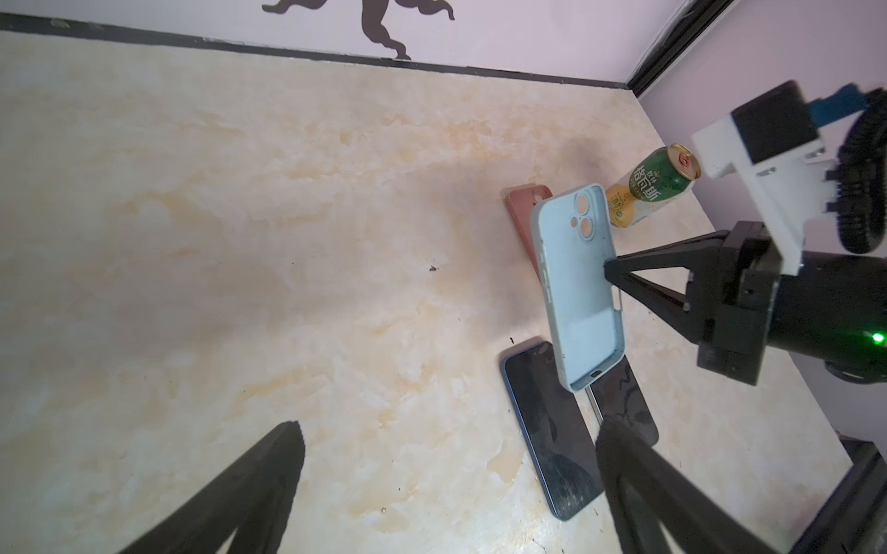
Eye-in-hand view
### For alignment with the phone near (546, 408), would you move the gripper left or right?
right

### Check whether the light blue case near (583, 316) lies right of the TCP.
yes

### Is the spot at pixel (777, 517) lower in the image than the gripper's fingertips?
yes

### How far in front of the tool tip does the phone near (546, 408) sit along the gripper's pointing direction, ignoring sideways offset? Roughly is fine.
162 mm

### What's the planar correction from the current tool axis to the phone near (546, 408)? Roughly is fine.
right 104 mm, down 182 mm

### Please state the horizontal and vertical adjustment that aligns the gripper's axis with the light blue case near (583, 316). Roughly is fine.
right 113 mm, down 63 mm

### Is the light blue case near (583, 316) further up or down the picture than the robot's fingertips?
up

